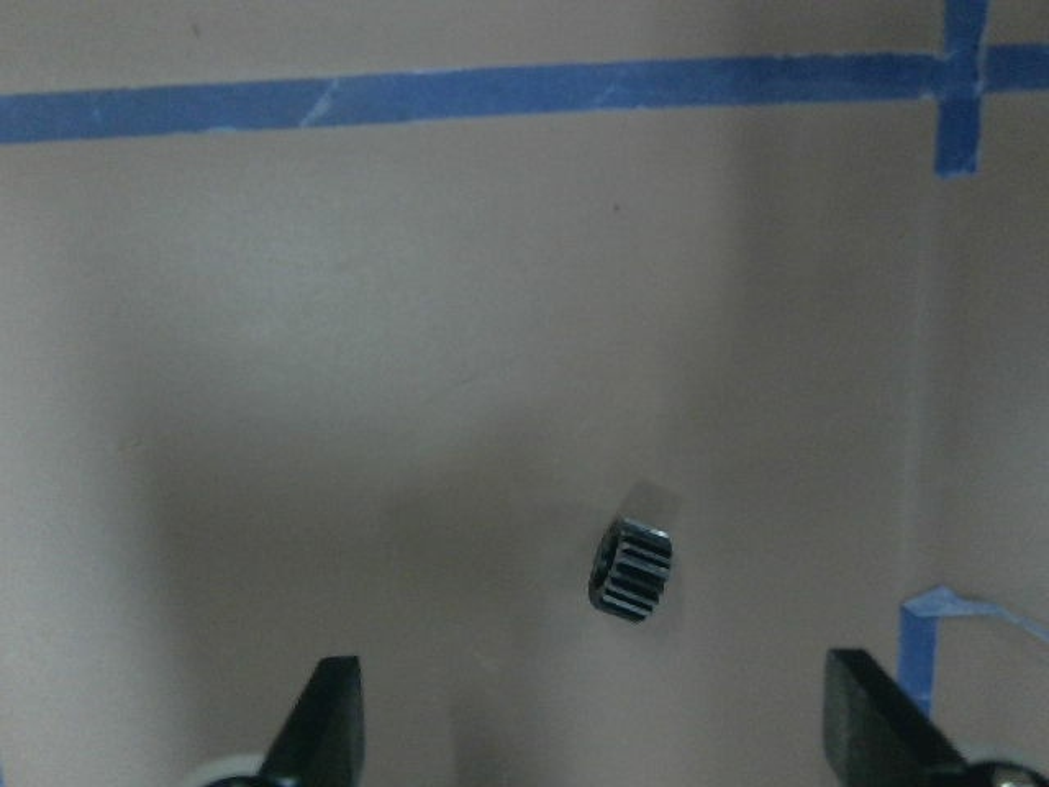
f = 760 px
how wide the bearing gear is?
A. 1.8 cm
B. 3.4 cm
A

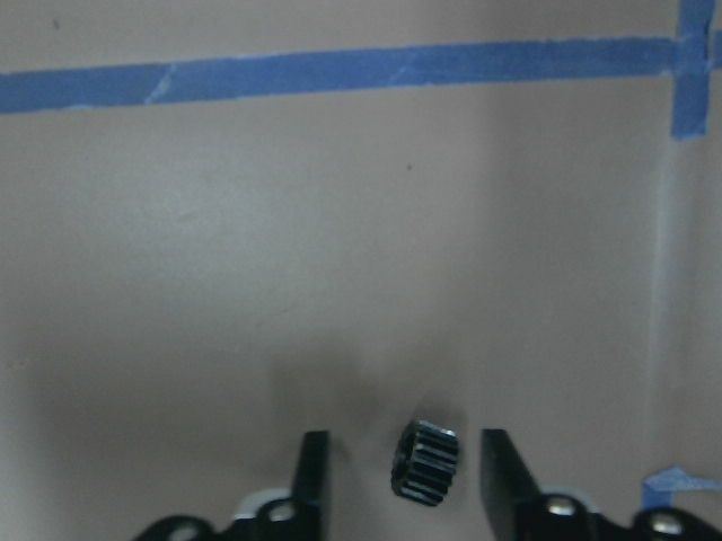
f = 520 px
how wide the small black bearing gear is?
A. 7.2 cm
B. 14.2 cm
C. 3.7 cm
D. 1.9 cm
D

